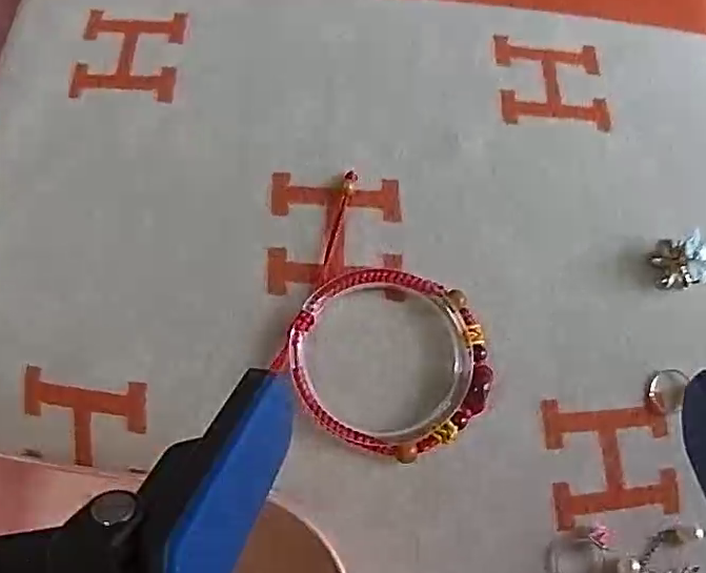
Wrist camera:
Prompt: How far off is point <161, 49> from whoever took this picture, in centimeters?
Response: 24 cm

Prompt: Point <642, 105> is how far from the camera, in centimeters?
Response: 24 cm

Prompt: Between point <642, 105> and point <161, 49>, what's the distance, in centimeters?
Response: 20 cm

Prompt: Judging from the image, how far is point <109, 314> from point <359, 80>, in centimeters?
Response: 13 cm

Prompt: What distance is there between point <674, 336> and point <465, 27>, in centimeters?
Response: 15 cm

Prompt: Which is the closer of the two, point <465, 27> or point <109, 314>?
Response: Point <109, 314>

